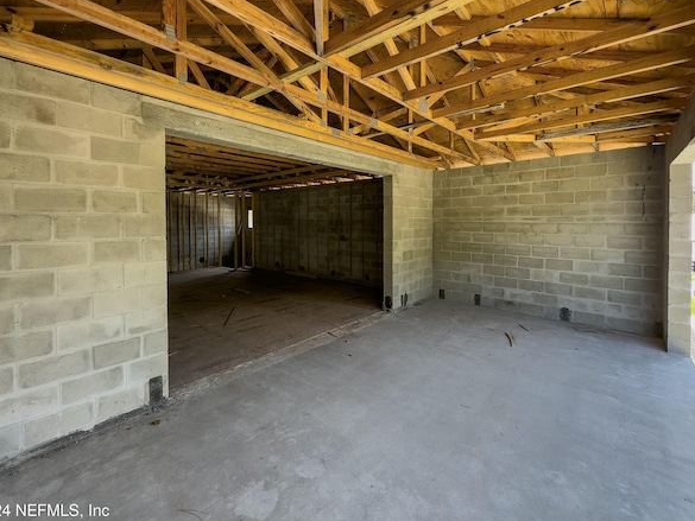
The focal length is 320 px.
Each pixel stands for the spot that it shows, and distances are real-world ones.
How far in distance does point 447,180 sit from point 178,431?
546 centimetres

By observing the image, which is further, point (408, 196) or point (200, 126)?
point (408, 196)

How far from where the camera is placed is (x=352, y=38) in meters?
1.80

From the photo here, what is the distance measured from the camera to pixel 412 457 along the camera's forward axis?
79.2 inches

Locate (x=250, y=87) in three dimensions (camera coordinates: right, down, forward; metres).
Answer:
(-0.86, -1.54, 2.73)

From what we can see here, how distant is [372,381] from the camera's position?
2972 mm

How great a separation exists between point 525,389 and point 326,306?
11.6 ft

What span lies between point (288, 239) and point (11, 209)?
305 inches

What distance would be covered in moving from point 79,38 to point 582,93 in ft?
14.9

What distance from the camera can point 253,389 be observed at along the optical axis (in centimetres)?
283

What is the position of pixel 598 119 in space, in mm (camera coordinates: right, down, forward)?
(2558, -1452, 3231)

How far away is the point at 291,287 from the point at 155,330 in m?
4.95

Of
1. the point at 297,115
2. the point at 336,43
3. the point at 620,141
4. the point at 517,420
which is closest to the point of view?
the point at 336,43

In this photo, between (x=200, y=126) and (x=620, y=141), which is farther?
(x=620, y=141)

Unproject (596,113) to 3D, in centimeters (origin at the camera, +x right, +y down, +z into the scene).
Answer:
(255, -151, 323)

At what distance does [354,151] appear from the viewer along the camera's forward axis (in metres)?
4.42

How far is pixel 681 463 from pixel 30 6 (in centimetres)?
482

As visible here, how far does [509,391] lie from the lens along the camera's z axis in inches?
111

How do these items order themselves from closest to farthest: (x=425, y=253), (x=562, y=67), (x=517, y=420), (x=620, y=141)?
1. (x=517, y=420)
2. (x=562, y=67)
3. (x=620, y=141)
4. (x=425, y=253)

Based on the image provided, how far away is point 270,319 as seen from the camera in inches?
193

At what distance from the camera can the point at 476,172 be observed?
5.51m

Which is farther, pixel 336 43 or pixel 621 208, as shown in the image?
pixel 621 208

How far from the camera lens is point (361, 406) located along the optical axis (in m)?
2.57
